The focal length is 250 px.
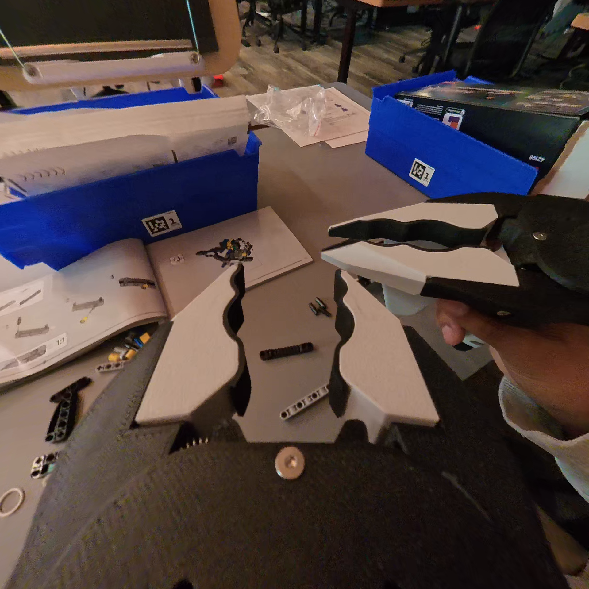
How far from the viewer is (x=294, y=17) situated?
3741mm

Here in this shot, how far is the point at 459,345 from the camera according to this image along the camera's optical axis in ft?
0.702

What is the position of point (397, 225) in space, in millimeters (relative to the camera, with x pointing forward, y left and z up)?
(160, -66, 44)

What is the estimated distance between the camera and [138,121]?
236mm

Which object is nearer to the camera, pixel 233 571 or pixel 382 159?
pixel 233 571

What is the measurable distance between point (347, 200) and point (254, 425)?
35.0 cm

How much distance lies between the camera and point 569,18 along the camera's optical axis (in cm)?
276.4

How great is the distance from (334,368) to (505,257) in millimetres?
134

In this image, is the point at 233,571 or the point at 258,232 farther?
the point at 258,232

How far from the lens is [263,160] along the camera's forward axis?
463mm

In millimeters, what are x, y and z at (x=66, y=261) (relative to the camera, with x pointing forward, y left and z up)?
(292, 270, 39)

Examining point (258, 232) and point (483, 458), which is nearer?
point (483, 458)

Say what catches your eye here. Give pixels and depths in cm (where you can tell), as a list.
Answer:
- black angled beam [63,411]: 21.3 cm
- clear bag [293,108]
- grey beam [304,402]: 22.8 cm
- open instruction booklet [95,302]: 26.1 cm

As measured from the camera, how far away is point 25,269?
11.96 inches

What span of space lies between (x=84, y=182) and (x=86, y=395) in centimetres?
20.5

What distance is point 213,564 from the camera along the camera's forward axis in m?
0.038

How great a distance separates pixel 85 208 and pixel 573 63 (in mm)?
5285

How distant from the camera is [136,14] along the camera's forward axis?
1.004 ft
